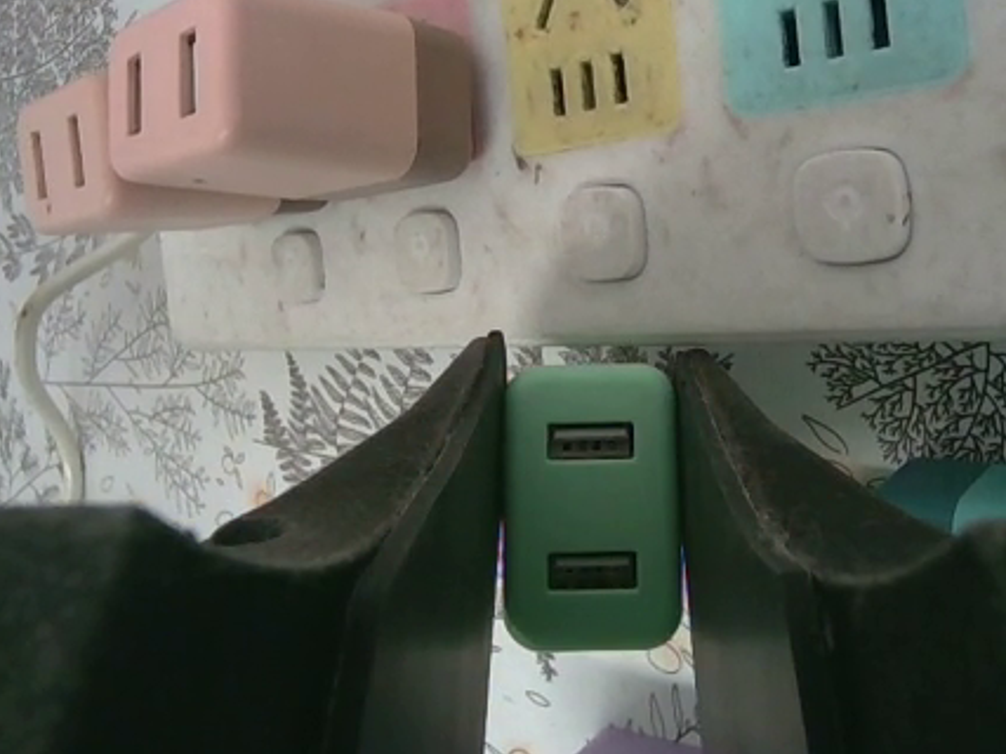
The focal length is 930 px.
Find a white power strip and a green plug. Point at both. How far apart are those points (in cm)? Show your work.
White power strip: at (978, 220), depth ≈ 11.3 cm
Green plug: at (590, 503), depth ≈ 13.1 cm
Difference in the image plane ≈ 6.2 cm
Depth difference = 13.1 - 11.3 = 1.8 cm
Distance = √(difference in the image plane² + depth difference²) = √(6.2² + 1.8²) = 6.5 cm
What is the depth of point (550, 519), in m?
0.131
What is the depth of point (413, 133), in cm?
14.8
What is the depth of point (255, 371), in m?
0.270
